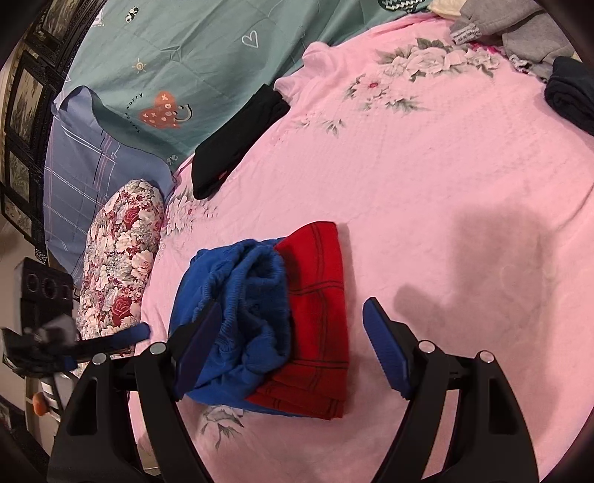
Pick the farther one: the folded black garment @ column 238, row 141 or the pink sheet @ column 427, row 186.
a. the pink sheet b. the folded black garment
b
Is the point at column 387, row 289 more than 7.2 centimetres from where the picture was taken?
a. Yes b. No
a
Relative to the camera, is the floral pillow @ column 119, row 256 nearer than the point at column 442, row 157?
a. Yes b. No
b
